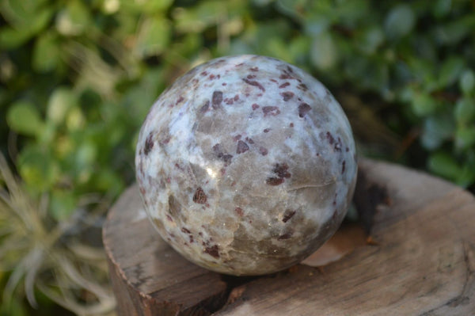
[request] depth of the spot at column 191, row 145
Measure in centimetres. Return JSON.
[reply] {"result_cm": 33.2}
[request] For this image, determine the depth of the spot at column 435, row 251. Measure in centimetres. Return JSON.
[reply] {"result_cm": 37.6}
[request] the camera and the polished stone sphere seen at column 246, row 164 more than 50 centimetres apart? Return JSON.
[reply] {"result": false}
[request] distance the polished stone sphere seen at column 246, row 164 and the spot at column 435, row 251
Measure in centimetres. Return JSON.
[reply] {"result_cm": 11.8}
